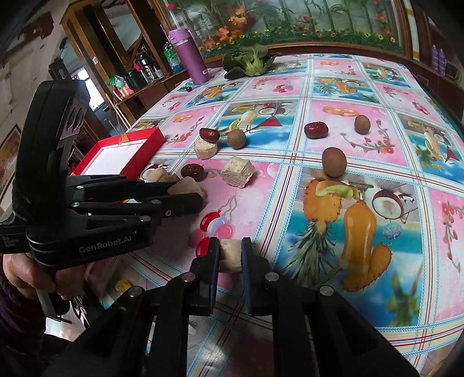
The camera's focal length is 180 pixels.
Q: Between the purple bottle seen at (x=194, y=60) and the round brown fruit seen at (x=334, y=159), which would min() with key set to pixel x return, the purple bottle seen at (x=194, y=60) or the round brown fruit seen at (x=334, y=159)? Format: JSON
A: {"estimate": "the purple bottle"}
Q: Moving straight from the camera at a steady speed, which of the round brown fruit seen at (x=334, y=159) or the purple bottle seen at (x=194, y=60) would be reached later? Format: JSON
A: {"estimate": "the purple bottle"}
Q: Numbering them 1 and 2 from the left in this photo, which gets number 1, the round brown fruit seen at (x=334, y=159) or the beige chunk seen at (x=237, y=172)? Format: JSON
A: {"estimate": "the beige chunk"}
